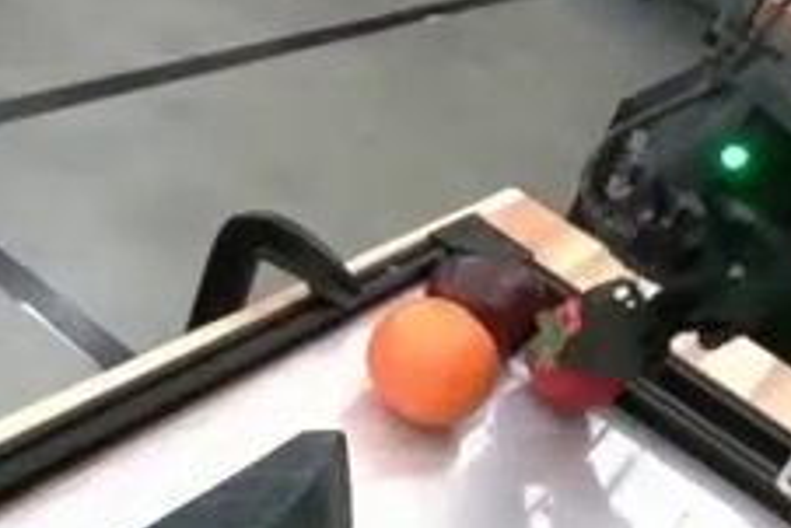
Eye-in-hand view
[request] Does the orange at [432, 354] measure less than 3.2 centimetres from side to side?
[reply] no
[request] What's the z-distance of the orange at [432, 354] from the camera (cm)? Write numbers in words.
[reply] sixty-four centimetres
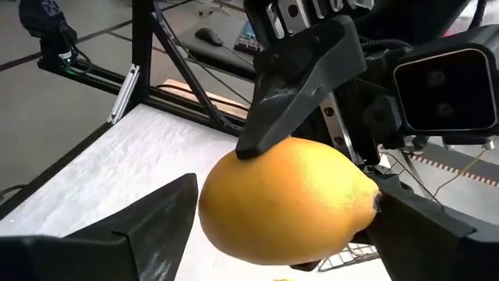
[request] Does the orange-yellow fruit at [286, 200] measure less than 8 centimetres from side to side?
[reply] yes
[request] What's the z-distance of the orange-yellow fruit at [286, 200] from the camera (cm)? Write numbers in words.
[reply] nine centimetres
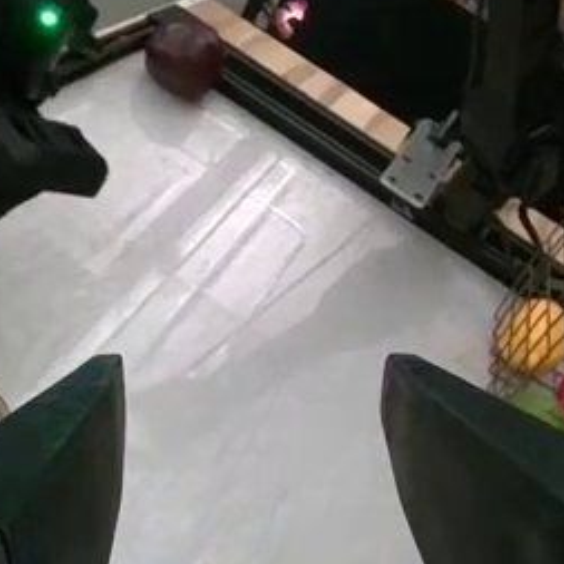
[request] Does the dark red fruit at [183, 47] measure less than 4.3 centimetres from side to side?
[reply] no
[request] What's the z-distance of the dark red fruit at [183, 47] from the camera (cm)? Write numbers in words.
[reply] sixty-eight centimetres
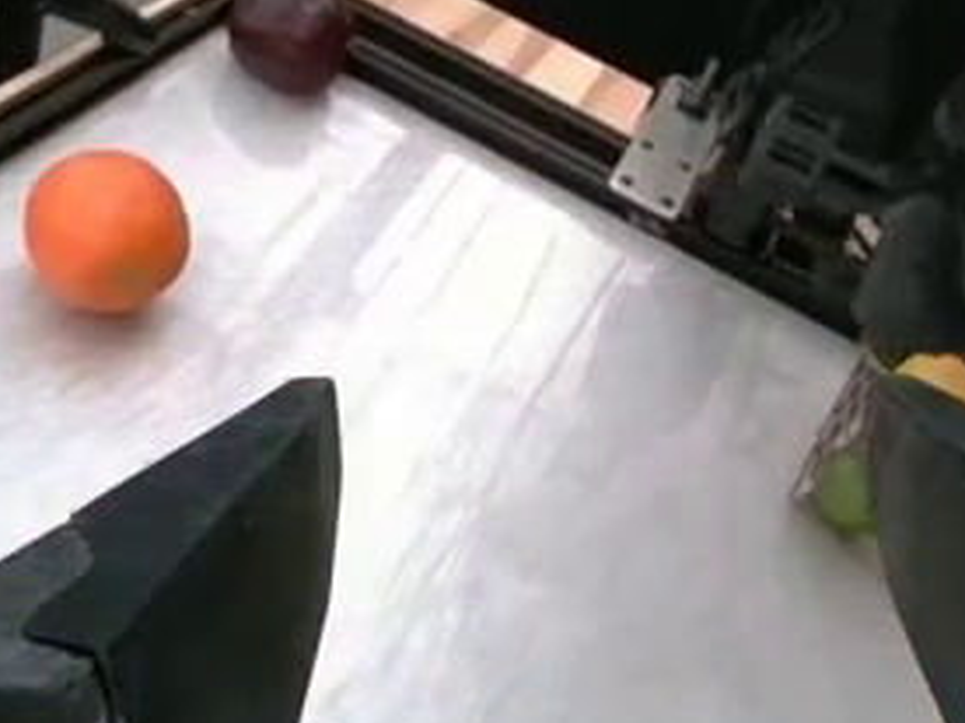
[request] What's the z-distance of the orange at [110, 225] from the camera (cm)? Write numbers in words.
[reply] fifty centimetres
